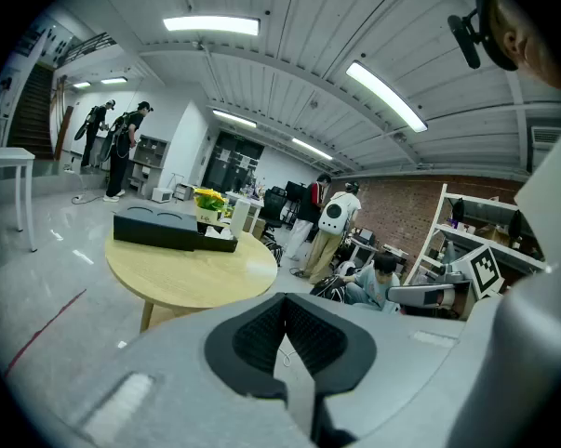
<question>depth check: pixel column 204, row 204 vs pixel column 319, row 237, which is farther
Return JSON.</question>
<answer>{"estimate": "pixel column 319, row 237"}</answer>
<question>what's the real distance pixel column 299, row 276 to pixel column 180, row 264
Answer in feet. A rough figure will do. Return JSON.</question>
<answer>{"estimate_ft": 6}</answer>
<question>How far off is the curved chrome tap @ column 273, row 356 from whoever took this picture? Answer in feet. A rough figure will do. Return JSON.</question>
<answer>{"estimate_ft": null}</answer>
